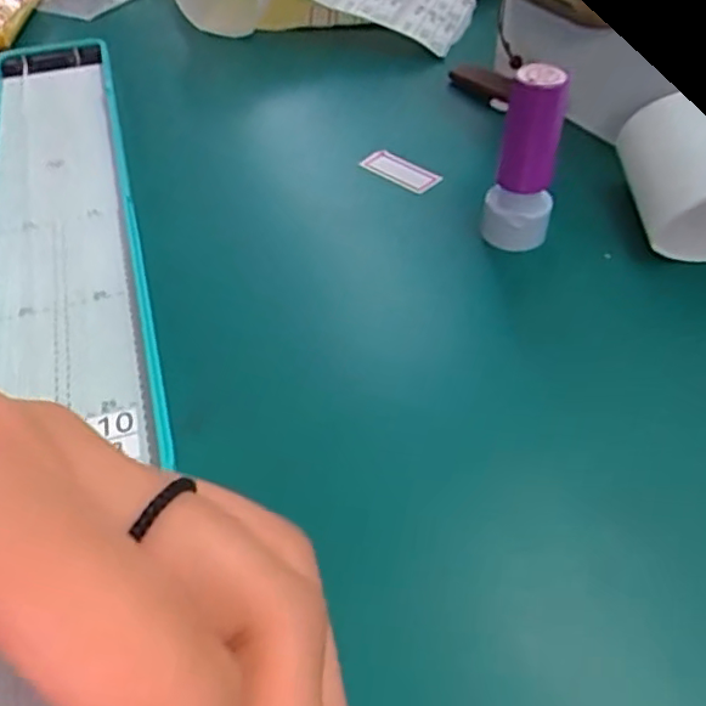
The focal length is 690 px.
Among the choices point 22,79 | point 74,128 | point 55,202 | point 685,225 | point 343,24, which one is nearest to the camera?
point 685,225

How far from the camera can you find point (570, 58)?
28.8 cm

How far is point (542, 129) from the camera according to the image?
22.8cm

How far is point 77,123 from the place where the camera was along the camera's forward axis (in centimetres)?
32.8

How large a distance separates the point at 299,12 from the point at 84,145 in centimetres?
17.4

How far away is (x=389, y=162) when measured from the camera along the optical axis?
0.295m

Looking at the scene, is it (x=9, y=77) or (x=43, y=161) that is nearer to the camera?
(x=43, y=161)

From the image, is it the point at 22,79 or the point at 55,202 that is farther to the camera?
the point at 22,79

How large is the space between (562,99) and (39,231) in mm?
194

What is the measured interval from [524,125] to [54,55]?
0.920 ft

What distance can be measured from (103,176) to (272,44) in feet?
0.667

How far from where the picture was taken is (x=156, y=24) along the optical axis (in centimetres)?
45.0

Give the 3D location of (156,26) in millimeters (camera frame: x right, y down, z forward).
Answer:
(-129, -214, 451)

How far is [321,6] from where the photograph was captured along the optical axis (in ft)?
1.298

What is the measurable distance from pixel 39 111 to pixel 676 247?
29.7cm

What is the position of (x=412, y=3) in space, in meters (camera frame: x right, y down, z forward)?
(0.035, -0.206, 0.405)

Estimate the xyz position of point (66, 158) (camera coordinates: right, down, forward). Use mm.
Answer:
(-124, -84, 298)

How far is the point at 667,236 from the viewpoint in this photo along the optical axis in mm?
235

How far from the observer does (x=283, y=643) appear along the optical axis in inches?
3.90

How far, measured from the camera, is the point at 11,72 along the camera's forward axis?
363 mm

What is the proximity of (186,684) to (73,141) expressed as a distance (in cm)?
28.5

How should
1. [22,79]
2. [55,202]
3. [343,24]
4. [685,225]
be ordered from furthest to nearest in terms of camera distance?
[343,24] > [22,79] > [55,202] > [685,225]
